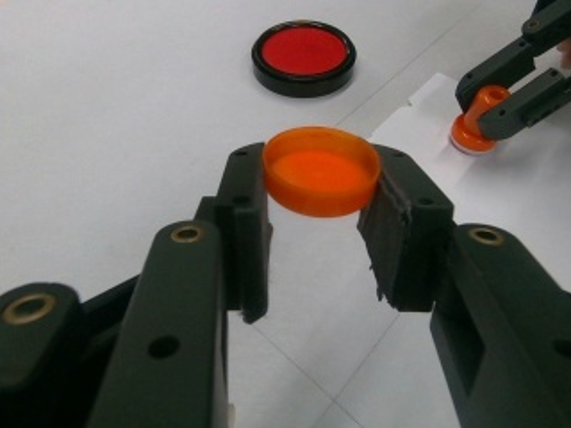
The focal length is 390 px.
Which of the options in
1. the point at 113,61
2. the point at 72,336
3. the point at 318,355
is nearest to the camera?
the point at 72,336

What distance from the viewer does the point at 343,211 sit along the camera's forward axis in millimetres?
98

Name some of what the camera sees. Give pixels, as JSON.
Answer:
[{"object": "orange cap", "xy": [322, 168]}]

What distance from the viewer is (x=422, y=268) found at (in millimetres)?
87

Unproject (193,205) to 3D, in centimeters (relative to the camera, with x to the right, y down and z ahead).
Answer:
(-4.7, -0.4, 19.9)

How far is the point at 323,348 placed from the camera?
15.7 cm

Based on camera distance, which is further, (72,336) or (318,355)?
(318,355)

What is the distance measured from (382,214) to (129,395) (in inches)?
2.74

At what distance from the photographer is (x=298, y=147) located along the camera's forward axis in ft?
0.381

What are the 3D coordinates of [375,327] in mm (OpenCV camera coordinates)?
(38, 48, 162)

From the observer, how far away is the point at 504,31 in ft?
0.947

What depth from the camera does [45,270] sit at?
17.8 cm

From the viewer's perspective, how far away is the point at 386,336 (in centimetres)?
16.0

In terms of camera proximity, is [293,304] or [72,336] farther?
[293,304]

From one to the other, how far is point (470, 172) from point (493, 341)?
17.0 cm

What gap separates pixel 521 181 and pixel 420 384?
0.126 m

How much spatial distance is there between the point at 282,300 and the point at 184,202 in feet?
0.241

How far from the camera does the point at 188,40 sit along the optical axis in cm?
28.4
